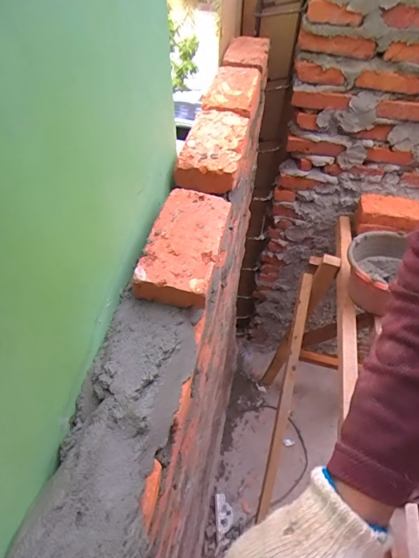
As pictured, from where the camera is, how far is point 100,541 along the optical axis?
33.2 centimetres

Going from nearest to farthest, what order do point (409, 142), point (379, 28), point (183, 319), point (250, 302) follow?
point (183, 319) < point (379, 28) < point (409, 142) < point (250, 302)

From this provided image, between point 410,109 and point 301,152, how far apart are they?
1.064ft

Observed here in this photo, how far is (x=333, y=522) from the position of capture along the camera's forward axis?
0.219 m

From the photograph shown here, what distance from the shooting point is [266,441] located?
200.5 centimetres

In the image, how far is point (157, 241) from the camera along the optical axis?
20.08 inches

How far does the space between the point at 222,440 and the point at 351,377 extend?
1.236m

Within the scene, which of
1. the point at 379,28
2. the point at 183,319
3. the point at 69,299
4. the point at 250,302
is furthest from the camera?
the point at 250,302

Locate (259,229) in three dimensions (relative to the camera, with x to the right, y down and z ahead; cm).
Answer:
(21.1, -21.1, 155.6)

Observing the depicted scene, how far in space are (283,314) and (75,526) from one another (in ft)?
5.659

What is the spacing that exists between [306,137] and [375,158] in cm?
23.5

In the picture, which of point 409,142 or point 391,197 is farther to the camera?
point 391,197

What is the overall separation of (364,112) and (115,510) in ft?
3.781

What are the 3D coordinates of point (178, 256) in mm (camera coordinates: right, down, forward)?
(-42, -30, 496)

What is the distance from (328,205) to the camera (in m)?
1.362

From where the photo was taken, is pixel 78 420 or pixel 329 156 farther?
pixel 329 156

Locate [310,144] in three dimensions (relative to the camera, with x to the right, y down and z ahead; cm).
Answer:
(32.9, -43.7, 119.6)

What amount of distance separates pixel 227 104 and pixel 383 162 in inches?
27.18

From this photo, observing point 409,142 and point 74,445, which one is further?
point 409,142

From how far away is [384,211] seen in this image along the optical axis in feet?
4.001

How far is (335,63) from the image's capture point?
3.310 ft

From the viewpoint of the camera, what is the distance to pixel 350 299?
1081 millimetres

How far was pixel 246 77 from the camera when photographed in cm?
82.4
